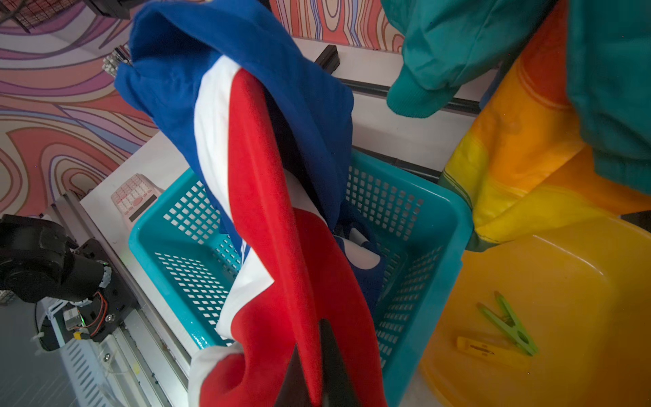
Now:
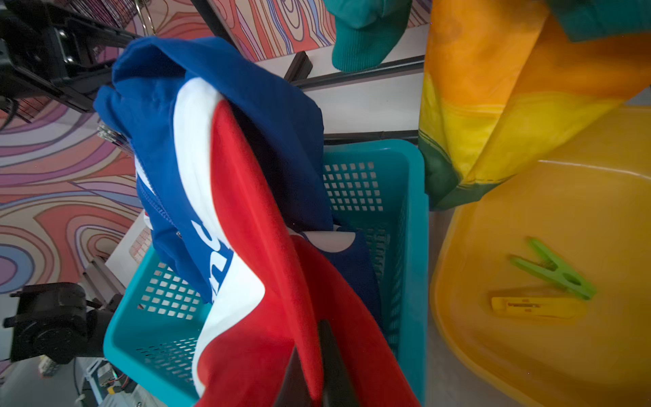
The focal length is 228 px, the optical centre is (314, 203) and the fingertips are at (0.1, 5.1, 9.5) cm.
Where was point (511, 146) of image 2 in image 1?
[520, 219]
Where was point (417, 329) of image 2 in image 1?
[411, 358]
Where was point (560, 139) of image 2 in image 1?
[556, 224]
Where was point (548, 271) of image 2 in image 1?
[506, 325]
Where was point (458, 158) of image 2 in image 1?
[477, 213]
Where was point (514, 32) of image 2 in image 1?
[557, 146]
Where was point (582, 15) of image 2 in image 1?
[614, 167]
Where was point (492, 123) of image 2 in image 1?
[513, 201]
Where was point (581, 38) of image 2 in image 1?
[604, 176]
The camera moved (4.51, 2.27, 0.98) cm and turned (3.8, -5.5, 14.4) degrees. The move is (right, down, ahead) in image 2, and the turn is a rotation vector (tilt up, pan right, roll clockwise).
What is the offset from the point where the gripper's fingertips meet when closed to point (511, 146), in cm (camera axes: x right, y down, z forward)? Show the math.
Same point in image 1: (520, 219)
Lens distortion: small
With the camera's turn undone = (520, 219) rotated by (-3.8, 5.5, -14.4) degrees = (562, 176)
Parallax in x = 562 - 511 = 51 px
Pixels from centre = 562 - 314 = 248 px
Depth = (focal length * move right - pixels from centre * move ahead) / parallax = (228 * 4.51 - 248 * 0.98) / 51 = (1028.28 - 243.04) / 51 = 785.24 / 51 = 15.4 cm
Right of the camera: about 13.4 cm
Down from the camera: about -3.6 cm
Offset = (right, down, depth) - fingertips = (13.4, -3.6, 15.4) - (0.1, 5.1, 9.5) = (13.3, -8.7, 5.9) cm
Between the fingers? no
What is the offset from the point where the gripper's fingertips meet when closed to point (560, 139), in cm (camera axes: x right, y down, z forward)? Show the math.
Same point in image 1: (556, 224)
Lens distortion: small
With the camera's turn undone = (556, 224) rotated by (-3.8, 5.5, -14.4) degrees = (607, 171)
Parallax in x = 607 - 560 = 47 px
Pixels from centre = 607 - 314 = 293 px
Depth = (focal length * move right - pixels from centre * move ahead) / parallax = (228 * 4.51 - 293 * 0.98) / 47 = (1028.28 - 287.14) / 47 = 741.14 / 47 = 15.8 cm
Right of the camera: about 17.1 cm
Down from the camera: about -4.1 cm
Offset = (right, down, depth) - fingertips = (17.1, -4.1, 15.8) - (0.1, 5.1, 9.5) = (17.0, -9.2, 6.3) cm
Between the fingers? no
